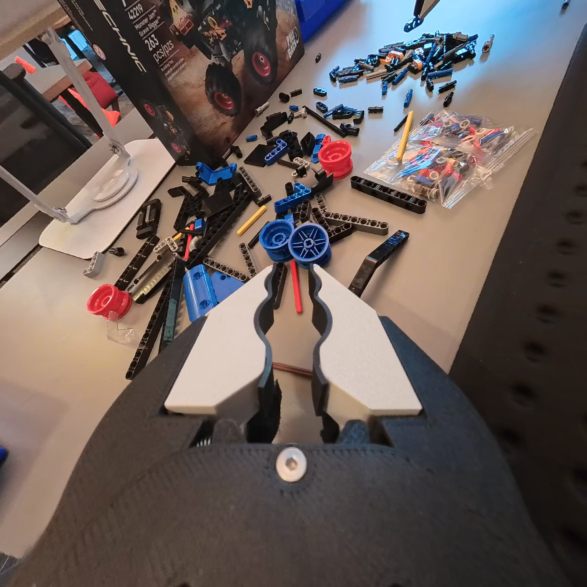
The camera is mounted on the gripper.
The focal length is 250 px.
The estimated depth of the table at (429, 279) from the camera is 167 millimetres.
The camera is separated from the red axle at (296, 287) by 190 millimetres.
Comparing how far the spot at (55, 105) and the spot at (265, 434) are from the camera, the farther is the spot at (55, 105).
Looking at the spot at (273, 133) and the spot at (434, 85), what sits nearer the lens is the spot at (434, 85).
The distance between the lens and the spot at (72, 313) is 262 millimetres.
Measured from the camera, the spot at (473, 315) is 145 millimetres away.
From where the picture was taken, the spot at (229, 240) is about 243 millimetres away.
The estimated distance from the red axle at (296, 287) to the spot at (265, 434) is 101 millimetres.
